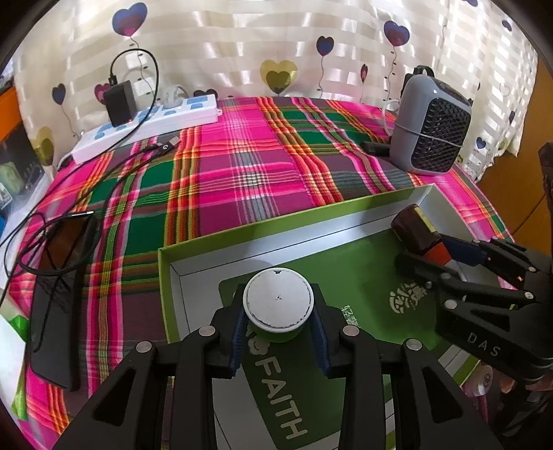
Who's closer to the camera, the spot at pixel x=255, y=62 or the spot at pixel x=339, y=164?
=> spot at pixel x=339, y=164
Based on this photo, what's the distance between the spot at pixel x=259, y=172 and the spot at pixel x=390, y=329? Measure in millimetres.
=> 177
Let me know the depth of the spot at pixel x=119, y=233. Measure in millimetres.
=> 149
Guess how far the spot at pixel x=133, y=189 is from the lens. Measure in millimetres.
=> 182
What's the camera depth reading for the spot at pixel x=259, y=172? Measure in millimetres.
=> 202
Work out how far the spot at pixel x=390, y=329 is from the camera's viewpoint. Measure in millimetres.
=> 120
